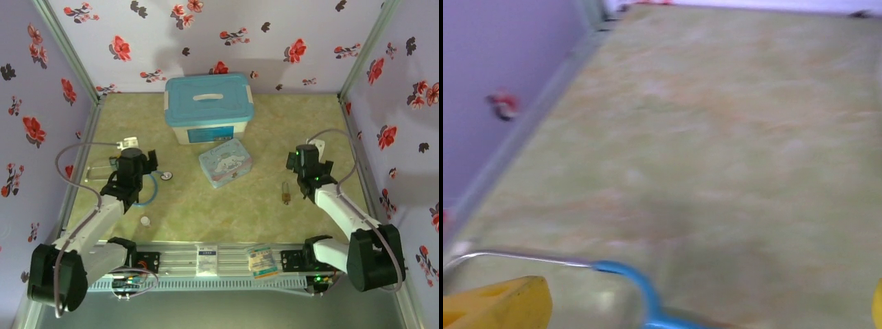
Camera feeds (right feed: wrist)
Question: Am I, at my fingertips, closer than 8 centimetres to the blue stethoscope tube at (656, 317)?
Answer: No

